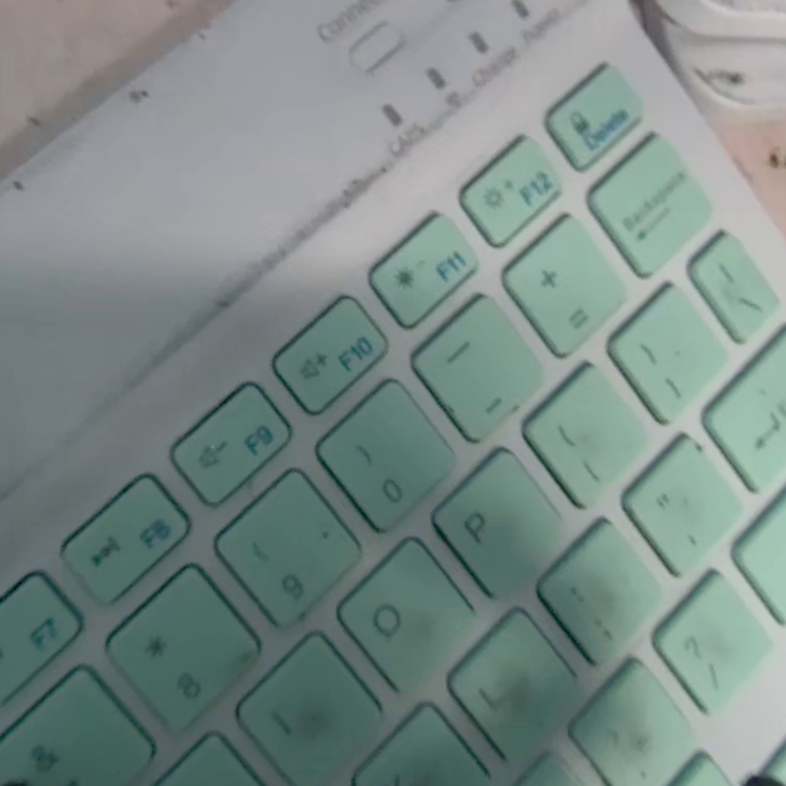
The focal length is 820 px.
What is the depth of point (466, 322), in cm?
10.7
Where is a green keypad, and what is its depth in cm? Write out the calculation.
Position in the image: (183, 650)
Edge pixels: (146, 603), (222, 691)
Size in the image = sqrt((222 - 146)**2 + (691 - 603)**2) = 116 px
True size ~ 1.3 cm
Distance from the camera = focal length * true size / size in the image = 820 * 1.3 / 116 = 9.2 cm
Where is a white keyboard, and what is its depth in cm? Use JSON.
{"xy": [353, 494], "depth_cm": 10.2}
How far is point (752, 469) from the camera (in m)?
0.114
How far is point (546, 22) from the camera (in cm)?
11.2
